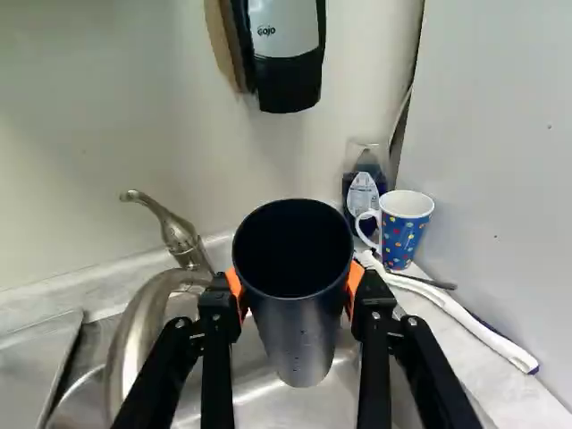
Q: How far does the curved faucet at <144, 326> lie from the point of view of this shot? Report lengths in centimeters. Round it.
A: 17 centimeters
Q: How far is the curved faucet at <144, 326> to the bottle at <365, 189>? Report lengths in centimeters. Round it.
A: 38 centimeters
Q: Guess how far pixel <254, 228> is from the lens. Report lengths in centimeters. Round it.
A: 13 centimeters
Q: I need to know if the white-handled brush at <465, 320> is closer than 50 centimeters to the camera. (yes/no)
A: Yes
Q: Do you think the soap dispenser at <284, 54> or the patterned blue mug at <404, 234> is closer to the camera?
A: The soap dispenser
Q: I'm trying to figure out how much farther back pixel <121, 227> is than pixel <162, 280>. Any idea? Report lengths in centimeters. Round it.
A: 16 centimeters
Q: How far does the camera sit from the bottle at <365, 189>? Report lengths in centimeters. Round it.
A: 40 centimeters
